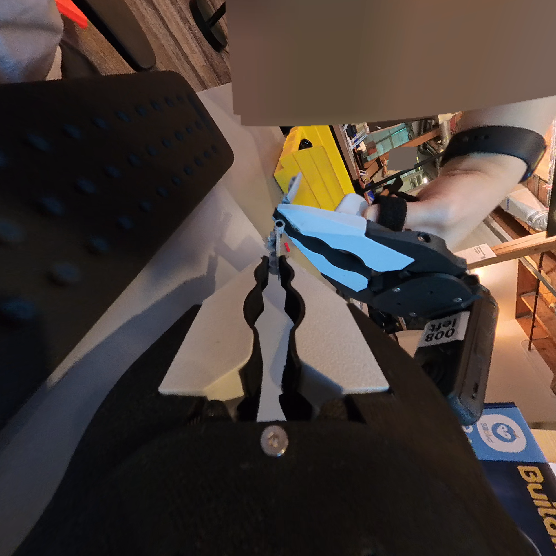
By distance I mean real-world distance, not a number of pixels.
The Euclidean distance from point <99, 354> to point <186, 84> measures 25.7 cm.
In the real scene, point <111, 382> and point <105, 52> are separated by 160.4 cm, point to point.
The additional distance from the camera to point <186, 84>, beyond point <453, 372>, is 8.4 cm.
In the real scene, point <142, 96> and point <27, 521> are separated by 24.4 cm, point to point.
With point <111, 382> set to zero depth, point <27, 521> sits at -3.6 cm.
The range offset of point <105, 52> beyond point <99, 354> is 94.6 cm.
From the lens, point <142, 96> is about 17.5 cm away.
